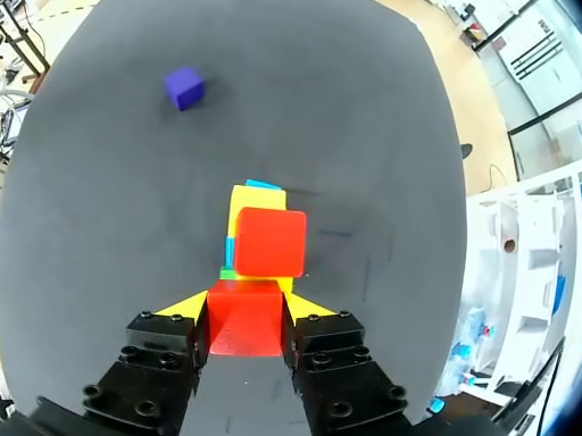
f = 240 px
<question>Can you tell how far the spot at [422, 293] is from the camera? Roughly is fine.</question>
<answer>11 inches</answer>
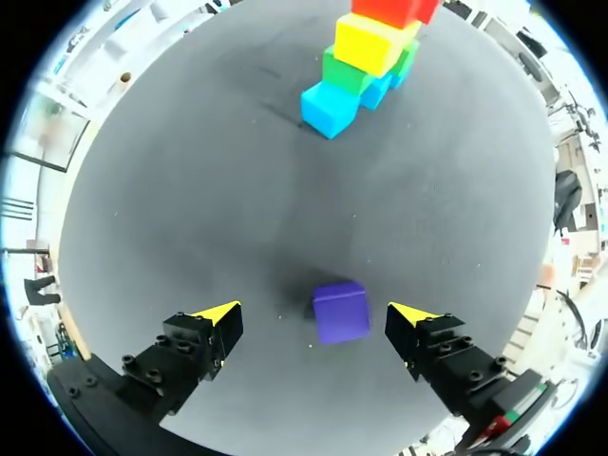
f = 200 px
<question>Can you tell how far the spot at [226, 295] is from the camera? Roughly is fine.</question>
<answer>5 inches</answer>
